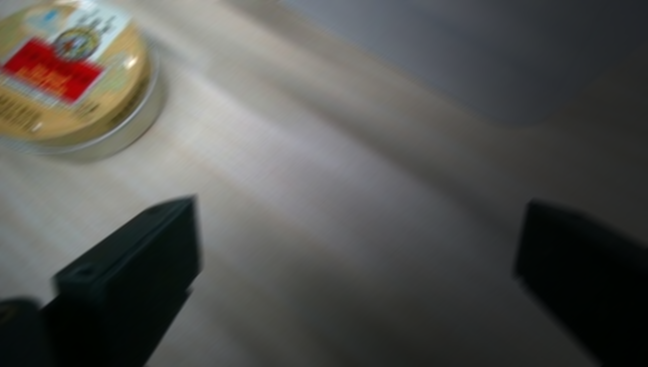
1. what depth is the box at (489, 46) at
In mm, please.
~173 millimetres.
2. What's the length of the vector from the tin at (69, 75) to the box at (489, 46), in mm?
~196 millimetres.
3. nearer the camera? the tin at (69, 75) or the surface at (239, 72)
The tin at (69, 75).
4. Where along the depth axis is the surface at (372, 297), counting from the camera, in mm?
~128 millimetres.
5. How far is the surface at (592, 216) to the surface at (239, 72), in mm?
~173 millimetres.
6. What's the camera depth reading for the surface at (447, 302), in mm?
~128 millimetres.
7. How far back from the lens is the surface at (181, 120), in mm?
~152 millimetres.
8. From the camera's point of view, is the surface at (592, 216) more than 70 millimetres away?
Yes.
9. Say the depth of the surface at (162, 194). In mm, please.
~140 millimetres.
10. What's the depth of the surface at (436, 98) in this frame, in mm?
~161 millimetres.
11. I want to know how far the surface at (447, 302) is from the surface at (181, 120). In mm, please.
~138 millimetres.
